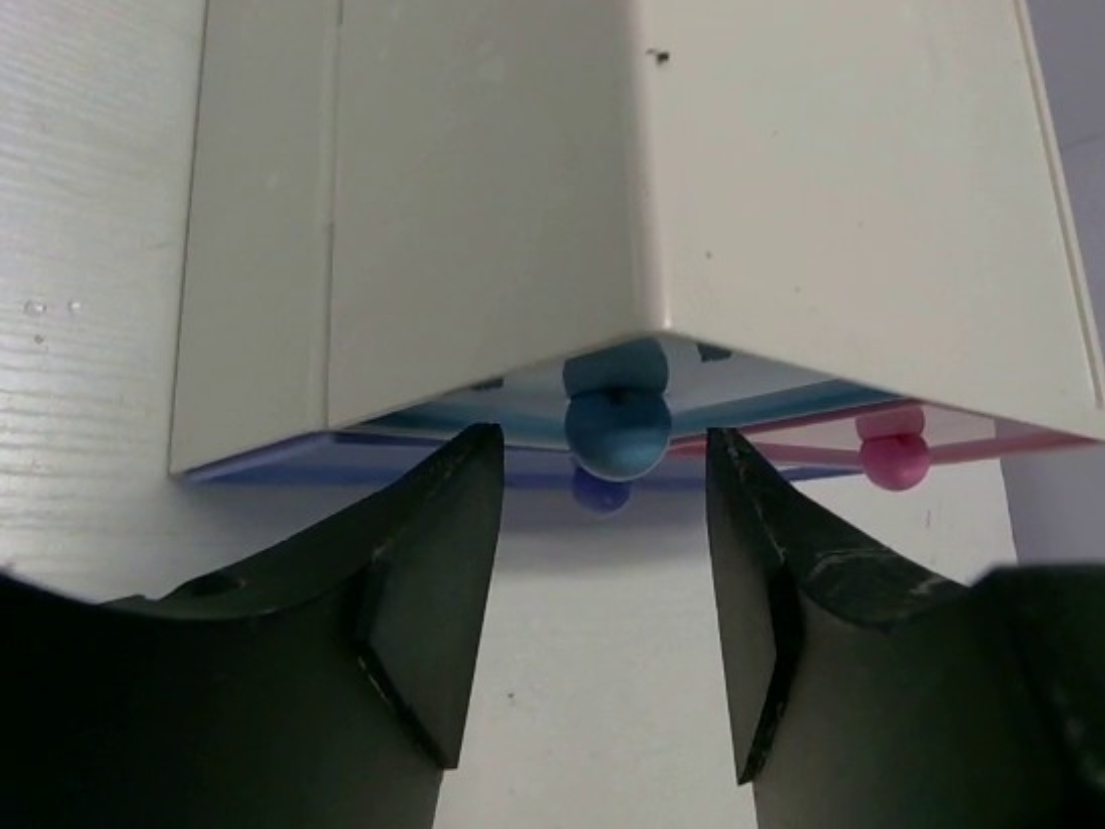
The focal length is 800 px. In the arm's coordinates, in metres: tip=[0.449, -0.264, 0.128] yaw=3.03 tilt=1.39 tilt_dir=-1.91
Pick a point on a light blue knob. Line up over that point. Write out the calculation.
Light blue knob: pixel (616, 430)
Where the gripper would land: (601, 443)
Offset right in the picture: about -0.010 m
Offset up in the picture: about -0.002 m
Picture right, in the arm's axes = (cos(yaw), sin(yaw)) = (cos(3.03), sin(3.03)) = (-0.994, 0.111)
Picture up, in the arm's axes = (-sin(yaw), cos(yaw)) = (-0.111, -0.994)
Move = offset right * picture right + offset up * picture up = -0.010 * (-0.994, 0.111) + (-0.002) * (-0.111, -0.994) = (0.010, 0.001) m
New position = tip + move = (0.449, -0.264) + (0.010, 0.001) = (0.459, -0.263) m
Distance to move = sqrt(0.010^2 + 0.001^2) = 0.010 m
Lined up before the move (within 0.02 m)? 0.010 < 0.02, so yes
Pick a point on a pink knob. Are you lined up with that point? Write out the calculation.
Pink knob: pixel (892, 452)
Where the gripper would land: (601, 443)
Offset right in the picture: about 0.101 m
Offset up in the picture: about 0.016 m
Picture right, in the arm's axes = (cos(yaw), sin(yaw)) = (cos(3.03), sin(3.03)) = (-0.994, 0.111)
Picture up, in the arm's axes = (-sin(yaw), cos(yaw)) = (-0.111, -0.994)
Move = offset right * picture right + offset up * picture up = 0.101 * (-0.994, 0.111) + 0.016 * (-0.111, -0.994) = (-0.102, -0.005) m
New position = tip + move = (0.449, -0.264) + (-0.102, -0.005) = (0.347, -0.269) m
Distance to move = sqrt((-0.102)^2 + (-0.005)^2) = 0.102 m
Lined up (within 0.02 m)? 0.102 >= 0.02, so no
